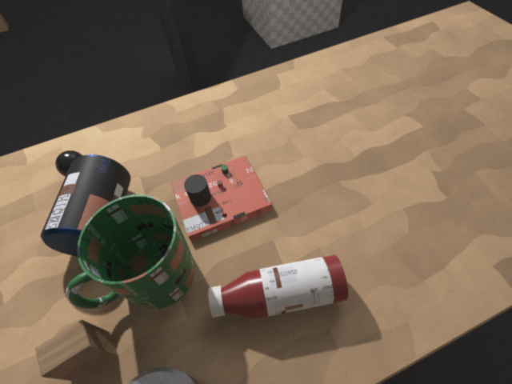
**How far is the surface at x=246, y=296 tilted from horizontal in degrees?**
28°

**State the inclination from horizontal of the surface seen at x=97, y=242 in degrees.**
89°

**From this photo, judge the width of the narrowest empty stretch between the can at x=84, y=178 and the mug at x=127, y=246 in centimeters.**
1.6 cm

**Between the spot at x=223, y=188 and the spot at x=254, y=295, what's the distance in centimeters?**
16.2 cm

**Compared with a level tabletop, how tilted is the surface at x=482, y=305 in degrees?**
0°

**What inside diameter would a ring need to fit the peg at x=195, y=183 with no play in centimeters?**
2.9 cm

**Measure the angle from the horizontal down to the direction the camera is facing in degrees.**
56°

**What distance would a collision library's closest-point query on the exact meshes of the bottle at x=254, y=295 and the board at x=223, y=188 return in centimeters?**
7.6 cm

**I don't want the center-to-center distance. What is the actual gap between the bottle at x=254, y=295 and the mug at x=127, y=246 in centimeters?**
2.8 cm

